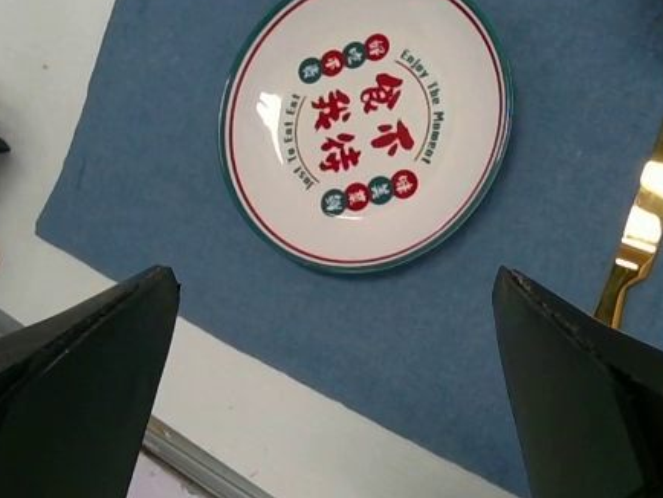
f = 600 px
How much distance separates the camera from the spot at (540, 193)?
34.2 cm
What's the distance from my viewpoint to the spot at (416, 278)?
37.0 cm
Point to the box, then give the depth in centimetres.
Not in frame
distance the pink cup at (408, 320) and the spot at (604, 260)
Not in the image
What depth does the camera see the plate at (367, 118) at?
38.9 cm
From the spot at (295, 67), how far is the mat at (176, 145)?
11.3 cm
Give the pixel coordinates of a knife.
(646, 206)
